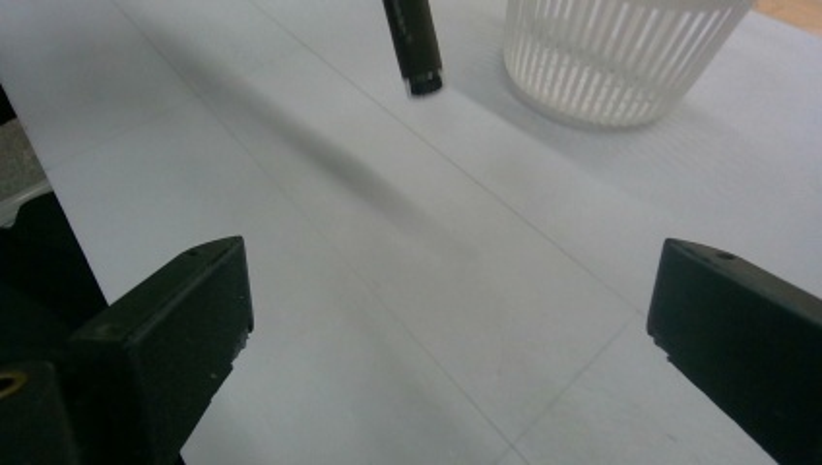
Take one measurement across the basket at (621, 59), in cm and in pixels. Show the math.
Actual size ≈ 12.1 cm
Edges: (505, 63), (708, 63)
Size in pixels = 708 - 505 = 203 px
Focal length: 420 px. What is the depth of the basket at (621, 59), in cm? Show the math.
Distance from the camera = focal length * actual size / size in pixels = 420 * 12.1 / 203 = 25.0 cm
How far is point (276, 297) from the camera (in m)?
0.22
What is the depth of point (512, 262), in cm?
22.4
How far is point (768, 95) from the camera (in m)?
0.29
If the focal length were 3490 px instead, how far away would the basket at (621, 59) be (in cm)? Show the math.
Distance from the camera = focal length * actual size / size in pixels = 3490 * 12.1 / 203 = 208.0 cm
